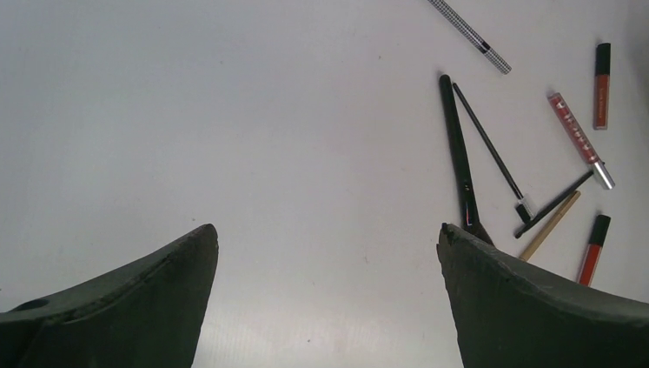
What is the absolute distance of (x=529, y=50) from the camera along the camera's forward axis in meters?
0.42

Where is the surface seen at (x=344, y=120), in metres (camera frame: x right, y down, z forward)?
(0.019, -0.058, 0.344)

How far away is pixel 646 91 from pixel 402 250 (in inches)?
16.13

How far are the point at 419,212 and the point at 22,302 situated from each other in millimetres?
331

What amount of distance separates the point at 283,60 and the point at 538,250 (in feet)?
1.14

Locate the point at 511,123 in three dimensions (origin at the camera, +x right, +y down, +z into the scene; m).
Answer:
(0.206, -0.066, 0.406)

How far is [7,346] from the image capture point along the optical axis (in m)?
0.05

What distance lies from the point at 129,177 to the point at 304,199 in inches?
5.55

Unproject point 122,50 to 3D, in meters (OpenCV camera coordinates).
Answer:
(-0.154, -0.102, 0.288)

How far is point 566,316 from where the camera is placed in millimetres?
67

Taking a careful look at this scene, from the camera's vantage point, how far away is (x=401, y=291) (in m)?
0.36

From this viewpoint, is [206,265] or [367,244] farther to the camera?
[367,244]

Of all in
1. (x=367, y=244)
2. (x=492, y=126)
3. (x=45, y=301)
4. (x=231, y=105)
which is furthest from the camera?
(x=492, y=126)

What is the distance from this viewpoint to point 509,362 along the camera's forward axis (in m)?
0.09

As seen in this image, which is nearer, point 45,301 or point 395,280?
point 45,301

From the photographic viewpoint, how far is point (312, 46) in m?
0.34

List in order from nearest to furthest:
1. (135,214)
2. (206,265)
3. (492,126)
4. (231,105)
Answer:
(206,265) → (135,214) → (231,105) → (492,126)

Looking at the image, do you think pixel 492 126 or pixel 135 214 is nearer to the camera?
pixel 135 214

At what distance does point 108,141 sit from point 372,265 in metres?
0.25

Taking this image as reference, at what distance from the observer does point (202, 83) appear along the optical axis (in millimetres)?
306

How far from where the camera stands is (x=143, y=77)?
292 millimetres

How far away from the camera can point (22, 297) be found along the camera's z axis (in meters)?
0.27
